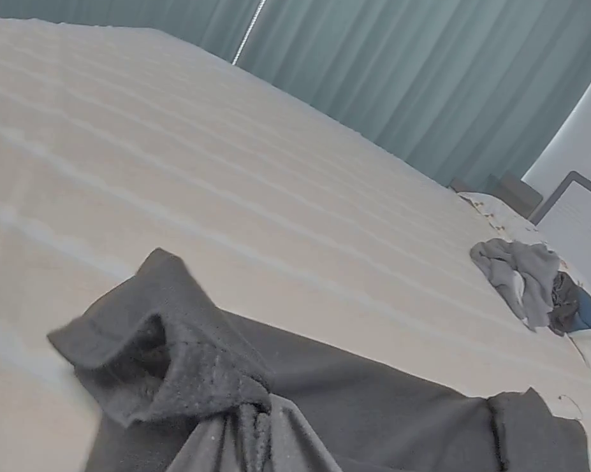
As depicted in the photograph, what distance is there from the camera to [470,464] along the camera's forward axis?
200 mm

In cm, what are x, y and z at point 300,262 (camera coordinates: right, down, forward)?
(0.5, 2.4, 30.3)

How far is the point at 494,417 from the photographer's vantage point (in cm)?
25.1

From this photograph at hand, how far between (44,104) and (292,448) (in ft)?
1.240

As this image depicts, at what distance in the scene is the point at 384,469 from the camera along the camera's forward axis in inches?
6.44

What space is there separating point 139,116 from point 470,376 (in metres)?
0.472

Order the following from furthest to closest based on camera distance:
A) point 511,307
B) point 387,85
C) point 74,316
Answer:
1. point 387,85
2. point 511,307
3. point 74,316

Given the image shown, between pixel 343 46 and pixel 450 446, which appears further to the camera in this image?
pixel 343 46

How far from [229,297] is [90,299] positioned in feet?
0.299

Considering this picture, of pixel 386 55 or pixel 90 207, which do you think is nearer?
pixel 90 207

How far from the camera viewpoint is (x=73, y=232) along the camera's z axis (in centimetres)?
18.3

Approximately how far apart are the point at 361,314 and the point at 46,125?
0.339m

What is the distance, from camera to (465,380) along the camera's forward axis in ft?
0.973

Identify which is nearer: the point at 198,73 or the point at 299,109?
the point at 198,73

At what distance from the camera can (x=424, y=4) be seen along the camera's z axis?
1.292 meters

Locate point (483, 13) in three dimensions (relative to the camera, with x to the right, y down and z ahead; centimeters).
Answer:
(91.8, -104.2, 129.0)

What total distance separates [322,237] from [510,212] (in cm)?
124.6

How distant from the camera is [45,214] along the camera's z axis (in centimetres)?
17.8

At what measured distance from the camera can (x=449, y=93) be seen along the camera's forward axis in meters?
1.511

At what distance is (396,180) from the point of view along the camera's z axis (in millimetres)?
885

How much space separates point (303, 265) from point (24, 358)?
8.96 inches

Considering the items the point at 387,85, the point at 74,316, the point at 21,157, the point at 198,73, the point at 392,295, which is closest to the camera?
the point at 74,316

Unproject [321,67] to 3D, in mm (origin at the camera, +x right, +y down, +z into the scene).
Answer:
(134, -785, 1456)
